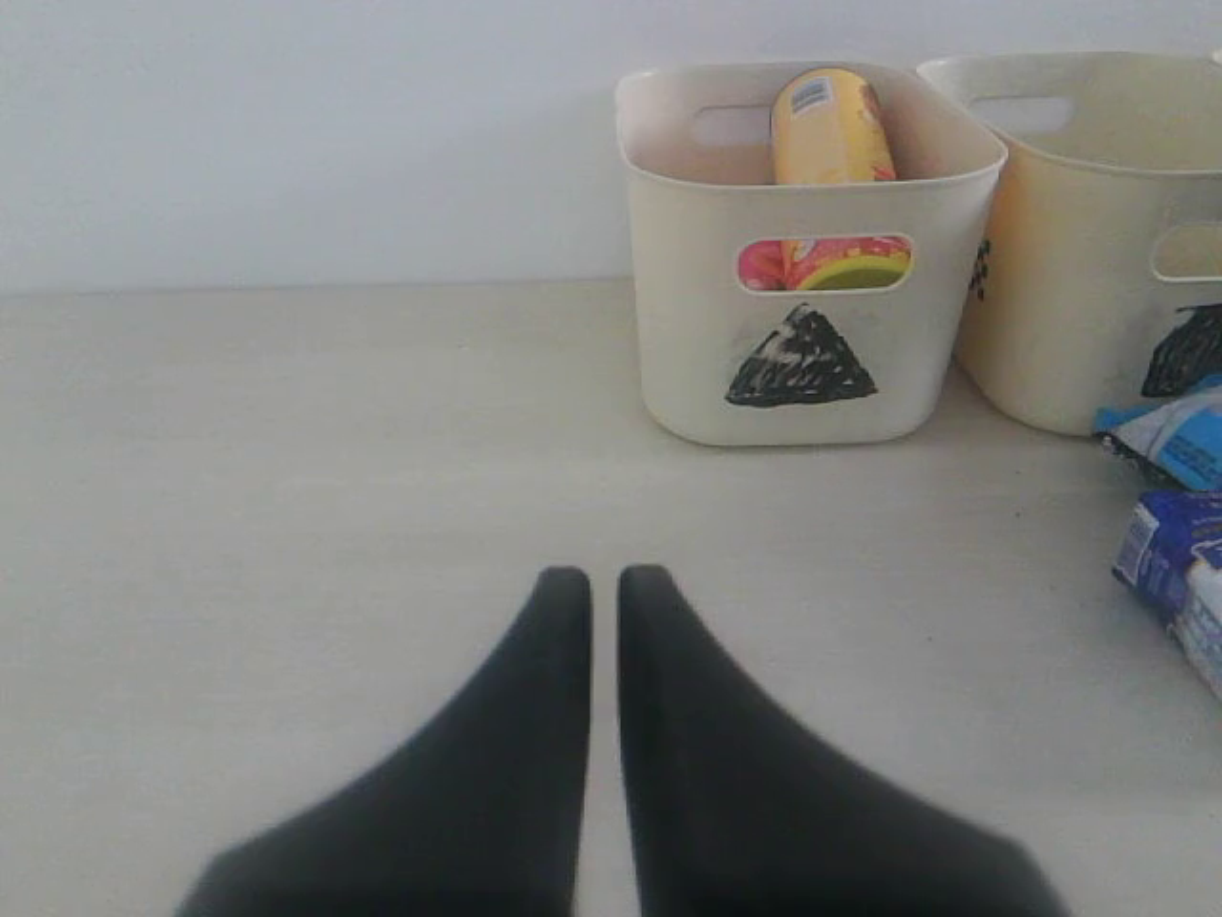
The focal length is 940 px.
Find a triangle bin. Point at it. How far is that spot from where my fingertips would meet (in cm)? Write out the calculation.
Where the fingertips would meet: at (620, 666), depth ≈ 12.0 cm
Triangle bin: at (669, 287), depth ≈ 44.6 cm
Ahead = object depth - fingertip depth = 44.6 - 12.0 = 32.6 cm
Right of the fingertips ≈ 2.8 cm
Down from the fingertips ≈ -9.3 cm
Straight-line distance = √(ahead² + right² + down²) = √(32.6² + 2.8² + (-9.3)²) = 34.0 cm
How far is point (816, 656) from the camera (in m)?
0.375
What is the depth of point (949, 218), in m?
0.414
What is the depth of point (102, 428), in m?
0.536
